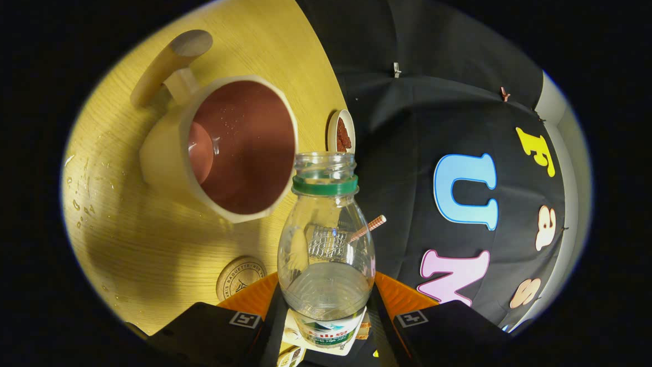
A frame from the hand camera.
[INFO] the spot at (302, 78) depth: 340 millimetres.
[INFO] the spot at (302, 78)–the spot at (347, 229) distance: 394 millimetres.
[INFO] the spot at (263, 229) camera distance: 252 millimetres.
